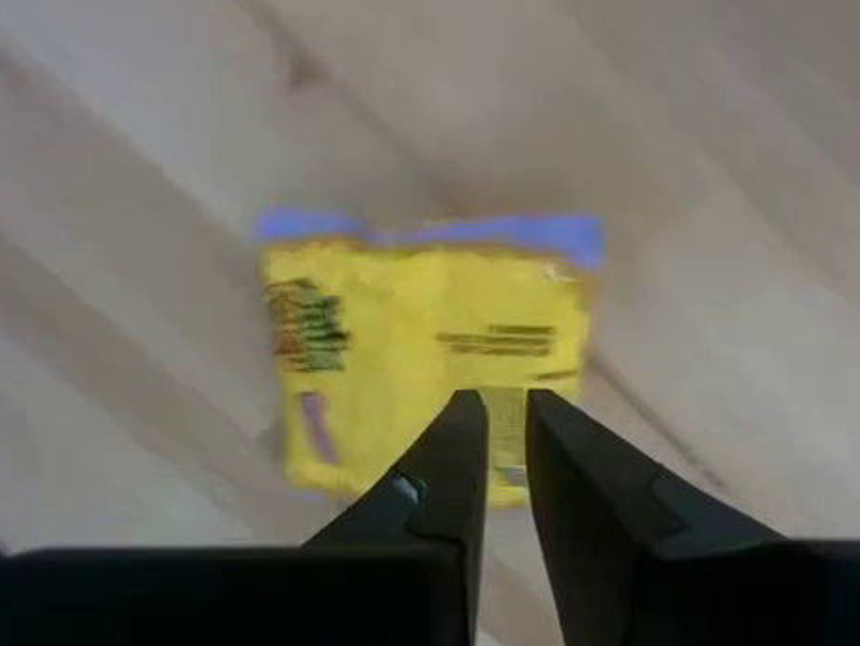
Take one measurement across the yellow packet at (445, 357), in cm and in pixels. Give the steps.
Physical size ~ 7.3 cm
Edges: (276, 353), (582, 361)
Size in pixels = sqrt((582 - 276)**2 + (361 - 353)**2) = 306 px
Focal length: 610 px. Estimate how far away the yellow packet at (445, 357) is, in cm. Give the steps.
Distance = focal length * physical size / size in pixels = 610 * 7.3 / 306 = 14.6 cm
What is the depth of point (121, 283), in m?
0.16
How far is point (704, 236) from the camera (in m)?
0.14
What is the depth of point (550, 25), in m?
0.13
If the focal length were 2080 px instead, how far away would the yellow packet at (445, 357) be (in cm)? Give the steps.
Distance = focal length * physical size / size in pixels = 2080 * 7.3 / 306 = 49.6 cm
